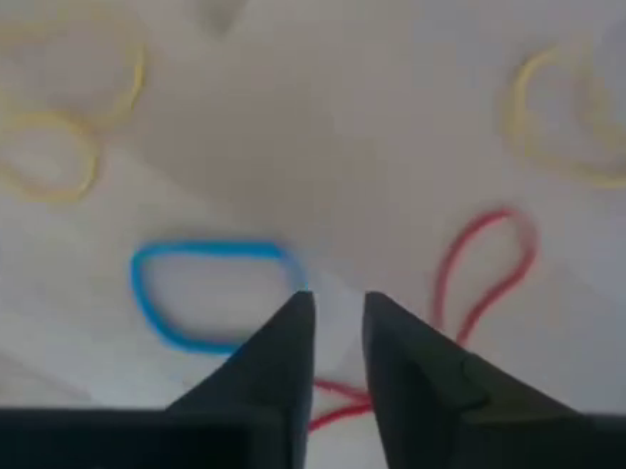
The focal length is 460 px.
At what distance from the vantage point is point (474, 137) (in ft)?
0.504

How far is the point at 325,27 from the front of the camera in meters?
0.139

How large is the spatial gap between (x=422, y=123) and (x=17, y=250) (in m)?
0.144

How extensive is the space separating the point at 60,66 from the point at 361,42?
92 mm

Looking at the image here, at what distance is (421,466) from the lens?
0.070 meters

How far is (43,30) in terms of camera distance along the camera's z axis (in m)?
0.133

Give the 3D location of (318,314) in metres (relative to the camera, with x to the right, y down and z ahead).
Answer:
(0.002, 0.030, 0.173)

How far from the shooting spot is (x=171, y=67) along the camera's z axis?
139 mm

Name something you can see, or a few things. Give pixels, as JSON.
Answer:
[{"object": "red band", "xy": [484, 265]}, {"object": "blue band", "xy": [210, 291]}]

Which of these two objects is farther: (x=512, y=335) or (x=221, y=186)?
(x=512, y=335)

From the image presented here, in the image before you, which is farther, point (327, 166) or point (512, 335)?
point (512, 335)

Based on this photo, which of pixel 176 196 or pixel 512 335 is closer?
pixel 176 196

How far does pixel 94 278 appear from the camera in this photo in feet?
0.530

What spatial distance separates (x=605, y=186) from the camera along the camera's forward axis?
0.163 meters

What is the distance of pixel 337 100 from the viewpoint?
0.147 m

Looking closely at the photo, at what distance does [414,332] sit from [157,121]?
0.107m

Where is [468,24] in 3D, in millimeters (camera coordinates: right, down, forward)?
(47, -64, 142)

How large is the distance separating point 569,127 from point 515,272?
53mm
